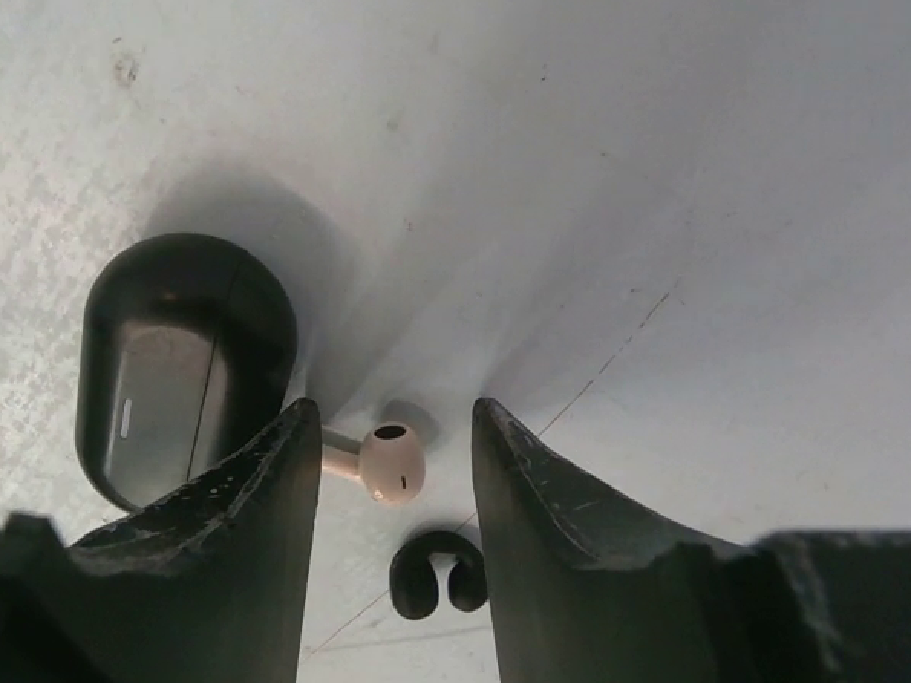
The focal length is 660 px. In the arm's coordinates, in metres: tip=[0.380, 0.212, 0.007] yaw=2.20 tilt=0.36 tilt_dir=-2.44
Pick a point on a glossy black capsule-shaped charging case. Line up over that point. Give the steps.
Glossy black capsule-shaped charging case: at (189, 317)
Where the gripper would land: (392, 409)
Gap right in the picture: about -0.034 m
Gap up in the picture: about 0.037 m
Picture right, in the arm's axes = (cos(yaw), sin(yaw)) = (cos(2.20), sin(2.20)) = (-0.589, 0.808)
Picture up, in the arm's axes = (-sin(yaw), cos(yaw)) = (-0.808, -0.589)
Move = gap right * picture right + gap up * picture up = -0.034 * (-0.589, 0.808) + 0.037 * (-0.808, -0.589) = (-0.010, -0.049) m
Target = tip + move = (0.380, 0.212) + (-0.010, -0.049) = (0.370, 0.163) m
Length of the move = sqrt((-0.010)^2 + (-0.049)^2) = 0.050 m
Lined up before moving (within 0.02 m)? 0.050 >= 0.02, so no
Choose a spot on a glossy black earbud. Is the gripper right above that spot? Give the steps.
Glossy black earbud: at (415, 588)
Where the gripper would land: (392, 409)
Gap right in the picture: about 0.005 m
Gap up in the picture: about -0.051 m
Picture right, in the arm's axes = (cos(yaw), sin(yaw)) = (cos(2.20), sin(2.20)) = (-0.589, 0.808)
Picture up, in the arm's axes = (-sin(yaw), cos(yaw)) = (-0.808, -0.589)
Move = gap right * picture right + gap up * picture up = 0.005 * (-0.589, 0.808) + (-0.051) * (-0.808, -0.589) = (0.038, 0.034) m
Target = tip + move = (0.380, 0.212) + (0.038, 0.034) = (0.418, 0.246) m
Length of the move = sqrt(0.038^2 + 0.034^2) = 0.051 m
Lined up (within 0.02 m)? 0.051 >= 0.02, so no
